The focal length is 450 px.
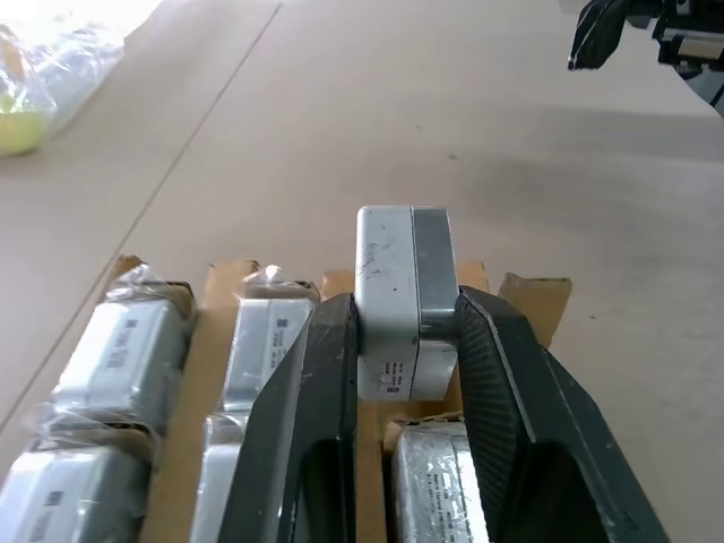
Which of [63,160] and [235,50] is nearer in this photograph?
[63,160]

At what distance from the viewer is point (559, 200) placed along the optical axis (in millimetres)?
252

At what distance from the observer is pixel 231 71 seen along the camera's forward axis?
1.134 feet

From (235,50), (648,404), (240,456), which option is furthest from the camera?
(235,50)

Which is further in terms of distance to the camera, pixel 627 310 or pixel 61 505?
pixel 627 310

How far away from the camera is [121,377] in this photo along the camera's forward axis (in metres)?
0.116

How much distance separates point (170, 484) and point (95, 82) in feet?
0.965

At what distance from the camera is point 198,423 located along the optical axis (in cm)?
11.8

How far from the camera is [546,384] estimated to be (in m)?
0.065

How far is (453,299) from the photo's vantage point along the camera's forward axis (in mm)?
92

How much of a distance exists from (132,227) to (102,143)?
0.277ft

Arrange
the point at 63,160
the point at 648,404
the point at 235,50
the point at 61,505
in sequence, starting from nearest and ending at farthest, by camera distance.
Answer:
the point at 61,505 → the point at 648,404 → the point at 63,160 → the point at 235,50

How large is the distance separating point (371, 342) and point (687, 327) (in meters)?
0.171

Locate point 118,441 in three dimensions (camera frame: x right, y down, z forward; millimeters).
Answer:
(-60, 41, 109)

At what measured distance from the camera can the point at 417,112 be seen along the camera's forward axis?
31.4 cm

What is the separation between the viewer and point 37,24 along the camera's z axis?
29.4 cm

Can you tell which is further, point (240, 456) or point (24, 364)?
point (24, 364)

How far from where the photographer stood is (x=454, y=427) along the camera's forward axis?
0.360 feet

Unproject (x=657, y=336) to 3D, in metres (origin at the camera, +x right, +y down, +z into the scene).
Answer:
(0.127, 0.026, 0.189)

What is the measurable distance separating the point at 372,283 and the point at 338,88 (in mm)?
278

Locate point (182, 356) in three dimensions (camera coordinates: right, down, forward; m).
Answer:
(-0.054, 0.024, 0.133)

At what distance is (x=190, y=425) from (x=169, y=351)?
0.023 meters

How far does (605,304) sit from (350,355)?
17.0 centimetres
